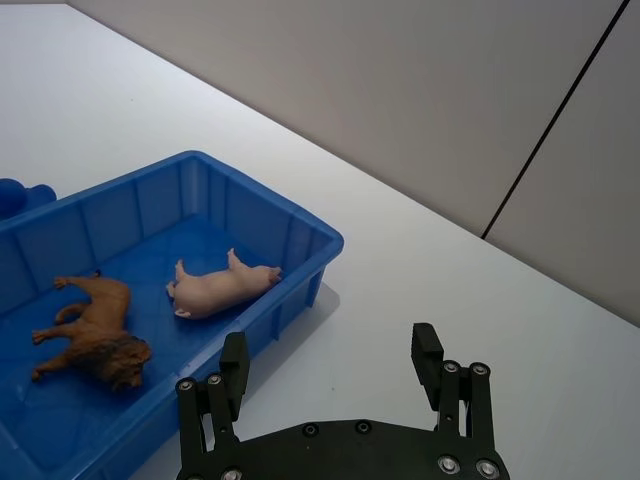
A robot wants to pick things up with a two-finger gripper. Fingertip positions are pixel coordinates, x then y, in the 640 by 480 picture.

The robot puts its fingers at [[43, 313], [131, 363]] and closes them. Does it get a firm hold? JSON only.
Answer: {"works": false, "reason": "finger_hits_object"}

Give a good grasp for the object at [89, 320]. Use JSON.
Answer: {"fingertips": [[14, 370], [149, 323]]}

